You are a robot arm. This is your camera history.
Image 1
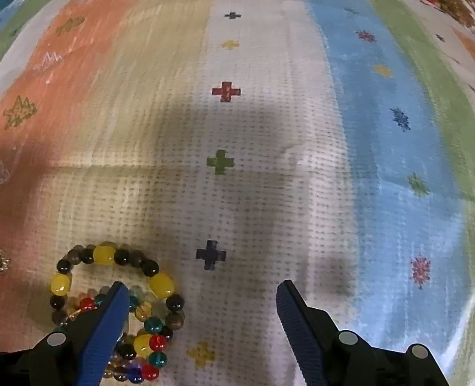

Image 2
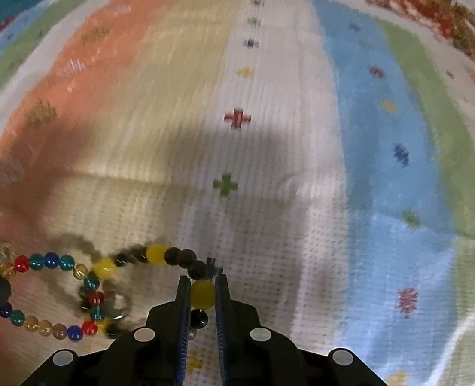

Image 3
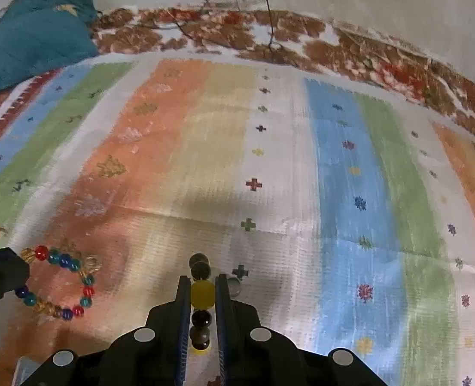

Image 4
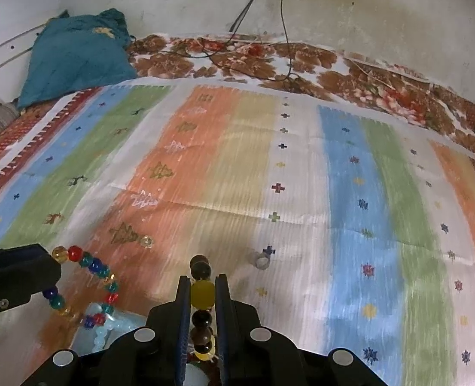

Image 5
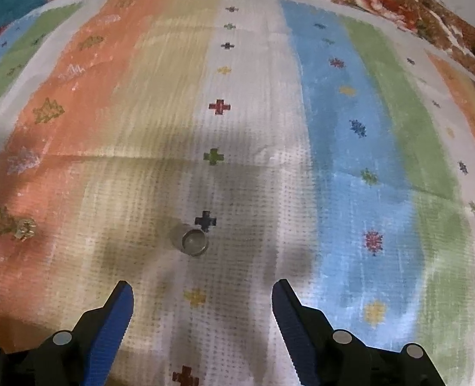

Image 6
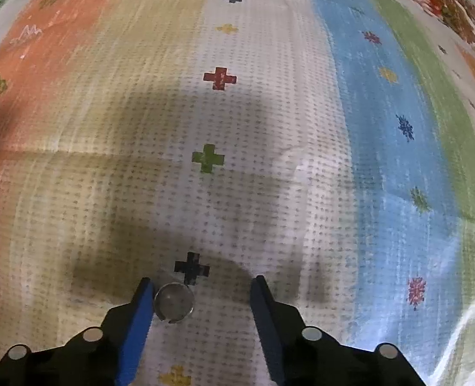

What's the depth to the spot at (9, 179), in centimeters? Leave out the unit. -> 11.3
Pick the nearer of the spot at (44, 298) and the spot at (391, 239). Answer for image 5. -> spot at (44, 298)
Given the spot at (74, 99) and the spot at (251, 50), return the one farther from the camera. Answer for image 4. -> spot at (251, 50)
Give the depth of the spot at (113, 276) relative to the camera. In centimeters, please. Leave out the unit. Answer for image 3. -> 23.4
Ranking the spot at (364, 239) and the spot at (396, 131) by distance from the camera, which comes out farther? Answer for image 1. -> spot at (396, 131)
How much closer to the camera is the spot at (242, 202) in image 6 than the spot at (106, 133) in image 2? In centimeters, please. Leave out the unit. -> 5.9
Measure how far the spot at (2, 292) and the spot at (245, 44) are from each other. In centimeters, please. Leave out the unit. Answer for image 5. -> 36.9
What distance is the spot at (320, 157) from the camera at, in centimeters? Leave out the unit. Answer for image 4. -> 46.6
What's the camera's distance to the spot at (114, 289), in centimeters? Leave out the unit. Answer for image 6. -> 10.6
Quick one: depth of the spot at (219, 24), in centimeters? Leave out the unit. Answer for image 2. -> 26.2
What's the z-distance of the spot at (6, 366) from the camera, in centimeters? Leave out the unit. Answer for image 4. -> 16.3
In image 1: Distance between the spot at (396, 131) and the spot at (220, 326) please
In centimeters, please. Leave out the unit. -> 18.5
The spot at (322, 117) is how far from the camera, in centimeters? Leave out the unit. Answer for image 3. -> 43.3
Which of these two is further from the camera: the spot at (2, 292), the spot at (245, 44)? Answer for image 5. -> spot at (245, 44)
